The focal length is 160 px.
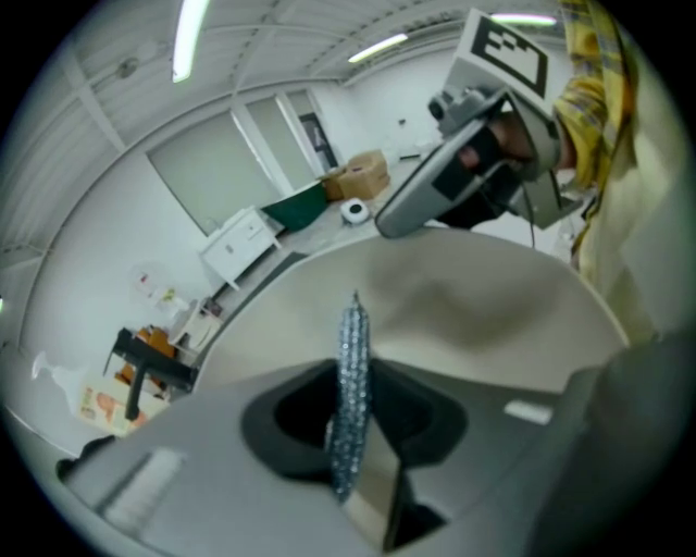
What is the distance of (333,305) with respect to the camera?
0.175 meters

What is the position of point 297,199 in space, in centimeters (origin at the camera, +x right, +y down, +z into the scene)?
(-87.1, -131.8, 247.9)

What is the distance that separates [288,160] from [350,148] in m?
1.596

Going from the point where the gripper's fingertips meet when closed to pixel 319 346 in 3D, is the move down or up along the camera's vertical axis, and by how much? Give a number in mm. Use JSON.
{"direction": "down", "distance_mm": 25}

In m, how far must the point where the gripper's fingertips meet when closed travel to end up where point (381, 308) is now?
0.066

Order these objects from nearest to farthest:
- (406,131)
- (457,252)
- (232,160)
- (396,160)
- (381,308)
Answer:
(457,252) → (381,308) → (232,160) → (406,131) → (396,160)

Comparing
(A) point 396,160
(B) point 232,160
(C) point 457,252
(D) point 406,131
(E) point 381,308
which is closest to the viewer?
(C) point 457,252

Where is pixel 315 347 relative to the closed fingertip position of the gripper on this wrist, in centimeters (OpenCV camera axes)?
(-4.7, 2.6, 6.8)

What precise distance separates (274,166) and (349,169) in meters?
1.427

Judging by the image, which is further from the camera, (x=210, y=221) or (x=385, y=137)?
(x=385, y=137)

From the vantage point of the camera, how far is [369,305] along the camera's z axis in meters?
0.169

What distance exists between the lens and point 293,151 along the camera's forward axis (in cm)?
274.4

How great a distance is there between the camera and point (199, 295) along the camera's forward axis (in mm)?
2027

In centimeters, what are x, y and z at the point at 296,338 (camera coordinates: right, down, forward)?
(-6.0, 6.7, 17.1)

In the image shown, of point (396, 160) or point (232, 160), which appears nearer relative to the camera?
point (232, 160)

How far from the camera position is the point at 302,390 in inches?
2.48

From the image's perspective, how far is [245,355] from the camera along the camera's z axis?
5.64 inches

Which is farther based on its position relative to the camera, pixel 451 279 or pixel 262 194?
pixel 262 194

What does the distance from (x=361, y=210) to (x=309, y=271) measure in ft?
6.845

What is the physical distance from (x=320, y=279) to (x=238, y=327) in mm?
100

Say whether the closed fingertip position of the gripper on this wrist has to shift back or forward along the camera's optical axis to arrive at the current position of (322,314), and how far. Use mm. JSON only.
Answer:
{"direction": "forward", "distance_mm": 66}

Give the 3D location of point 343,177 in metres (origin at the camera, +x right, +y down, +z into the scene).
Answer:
(-0.120, -1.733, 2.530)

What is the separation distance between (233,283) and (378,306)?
258.7 centimetres

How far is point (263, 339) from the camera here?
6.13 inches

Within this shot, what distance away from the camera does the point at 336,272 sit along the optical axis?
0.164 metres

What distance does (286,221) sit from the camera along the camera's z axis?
261.8 cm

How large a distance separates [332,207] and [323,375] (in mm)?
3295
